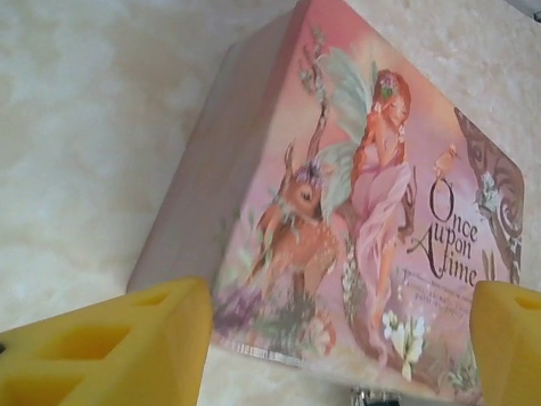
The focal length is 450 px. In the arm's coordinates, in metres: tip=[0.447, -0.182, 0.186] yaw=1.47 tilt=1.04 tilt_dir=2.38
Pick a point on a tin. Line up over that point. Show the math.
Tin: pixel (368, 203)
Going straight down, the gripper lands at: (78, 284)
Offset right in the picture ~ 0.104 m
Offset up in the picture ~ 0.042 m
Picture right, in the arm's axes = (cos(yaw), sin(yaw)) = (cos(1.47), sin(1.47)) = (0.101, 0.995)
Picture up, in the arm's axes = (-sin(yaw), cos(yaw)) = (-0.995, 0.101)
Move = offset right * picture right + offset up * picture up = 0.104 * (0.101, 0.995) + 0.042 * (-0.995, 0.101) = (-0.031, 0.108) m
New position = tip + move = (0.447, -0.182) + (-0.031, 0.108) = (0.416, -0.074) m
Distance to move = sqrt((-0.031)**2 + 0.108**2) = 0.112 m
Already lined up (within 0.02 m)? 0.112 >= 0.02, so no
